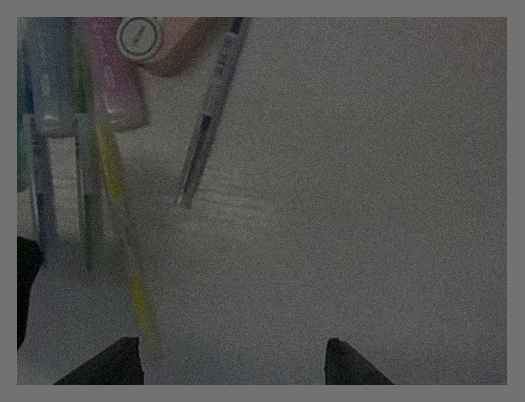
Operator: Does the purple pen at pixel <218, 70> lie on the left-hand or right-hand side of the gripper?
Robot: left
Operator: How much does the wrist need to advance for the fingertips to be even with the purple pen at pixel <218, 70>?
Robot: 22.4 centimeters
